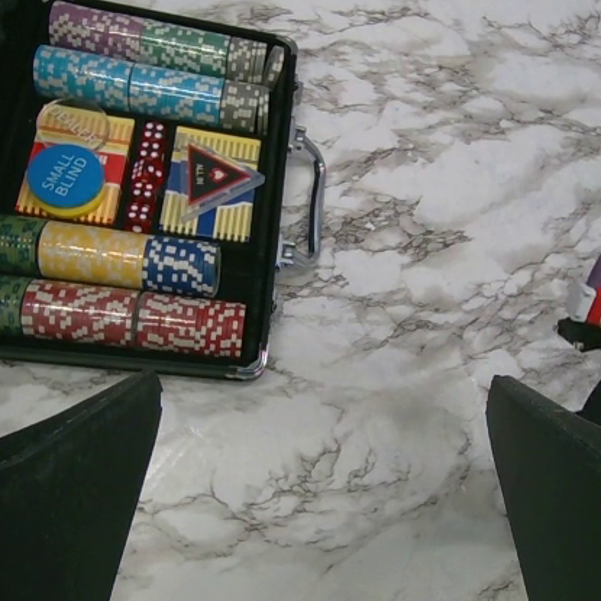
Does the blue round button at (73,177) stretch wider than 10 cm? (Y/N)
N
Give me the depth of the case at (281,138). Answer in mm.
454
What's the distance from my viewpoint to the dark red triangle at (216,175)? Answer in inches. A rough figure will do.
17
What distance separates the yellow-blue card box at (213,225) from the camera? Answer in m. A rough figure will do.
0.42
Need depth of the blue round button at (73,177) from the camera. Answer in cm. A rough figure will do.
40
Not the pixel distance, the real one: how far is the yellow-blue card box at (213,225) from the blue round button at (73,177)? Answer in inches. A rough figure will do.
4
